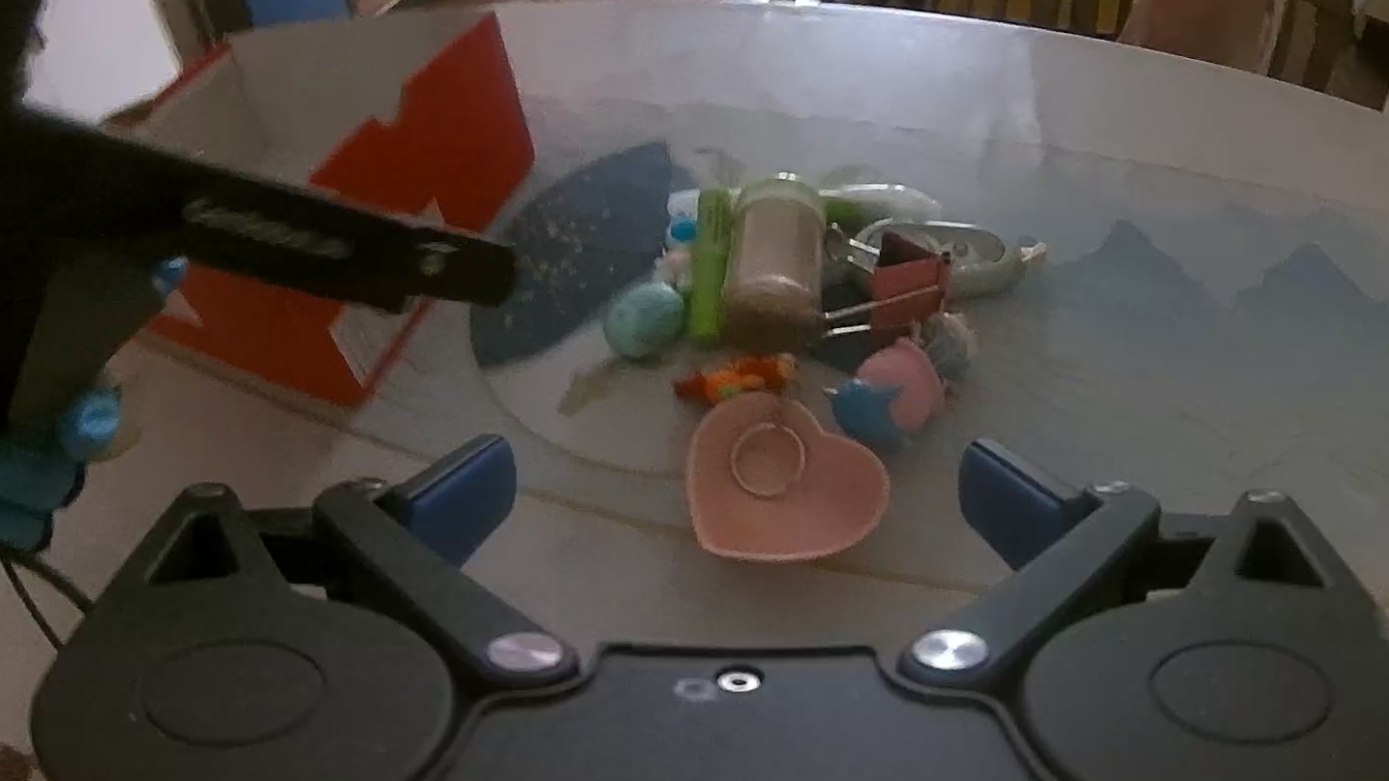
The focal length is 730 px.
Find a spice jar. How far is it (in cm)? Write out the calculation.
Pixel: (780, 216)
Opposite edges: (729, 261), (821, 265)
Span in pixels = √((821 − 729)² + (265 − 261)²) = 92 px
True span ≈ 4.0 cm
Distance = focal length × true span ÷ span in pixels = 730 × 4.0 ÷ 92 = 31.7 cm
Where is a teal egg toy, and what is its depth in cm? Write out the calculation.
Pixel: (646, 320)
Opposite edges: (605, 340), (683, 301)
Span in pixels = √((683 − 605)² + (340 − 301)²) = 87 px
True span ≈ 3.9 cm
Distance = focal length × true span ÷ span in pixels = 730 × 3.9 ÷ 87 = 32.7 cm
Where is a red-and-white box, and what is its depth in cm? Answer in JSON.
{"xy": [398, 115], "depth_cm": 31.5}
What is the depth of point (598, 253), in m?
0.380
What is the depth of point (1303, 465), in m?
0.247
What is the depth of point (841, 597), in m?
0.239
